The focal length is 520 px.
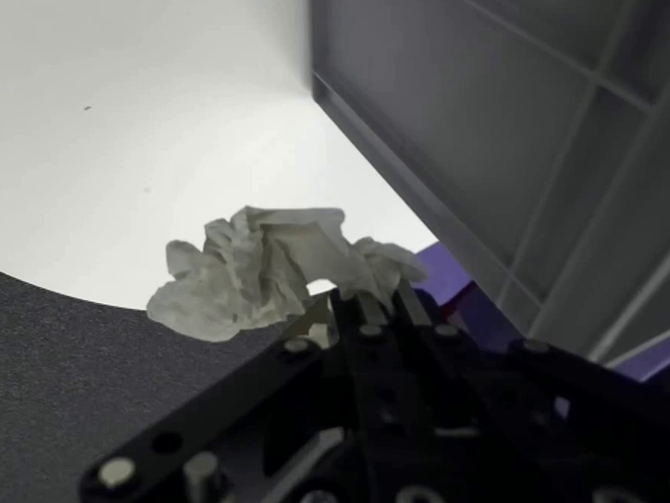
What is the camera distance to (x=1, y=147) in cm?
48.9

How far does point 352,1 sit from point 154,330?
178.3 cm

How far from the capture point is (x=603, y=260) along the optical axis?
32.6 centimetres

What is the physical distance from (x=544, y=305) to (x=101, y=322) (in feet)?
5.79

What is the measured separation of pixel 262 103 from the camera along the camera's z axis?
0.61 m

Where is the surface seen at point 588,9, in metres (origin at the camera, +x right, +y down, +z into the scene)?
(0.126, -0.122, 0.278)

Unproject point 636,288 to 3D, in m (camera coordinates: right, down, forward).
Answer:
(0.166, 0.020, 0.313)

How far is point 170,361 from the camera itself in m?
2.21

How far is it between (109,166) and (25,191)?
0.09 meters

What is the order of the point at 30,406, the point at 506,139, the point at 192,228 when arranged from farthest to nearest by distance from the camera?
the point at 30,406, the point at 192,228, the point at 506,139

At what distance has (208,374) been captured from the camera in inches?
95.56

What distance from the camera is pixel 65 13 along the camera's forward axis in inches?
17.26

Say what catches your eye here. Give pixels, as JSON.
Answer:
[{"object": "crumpled paper", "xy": [234, 283]}]

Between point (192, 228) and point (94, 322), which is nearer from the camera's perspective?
point (192, 228)

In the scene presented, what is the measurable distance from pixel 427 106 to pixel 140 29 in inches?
11.04

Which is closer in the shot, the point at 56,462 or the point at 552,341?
the point at 552,341

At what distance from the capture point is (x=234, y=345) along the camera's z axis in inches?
93.24

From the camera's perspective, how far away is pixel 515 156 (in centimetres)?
36.7
